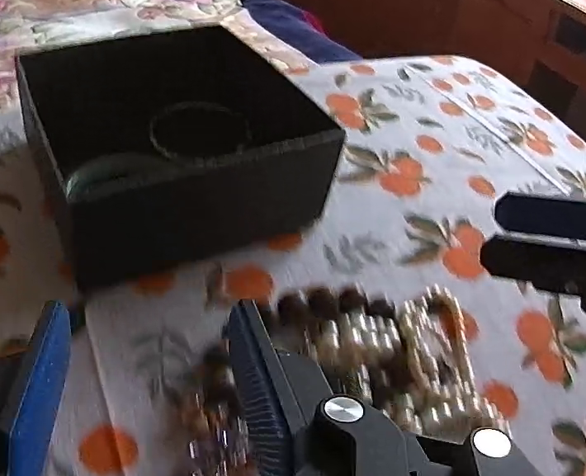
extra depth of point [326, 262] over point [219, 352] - 59 mm
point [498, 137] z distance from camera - 371 mm
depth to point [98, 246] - 185 mm
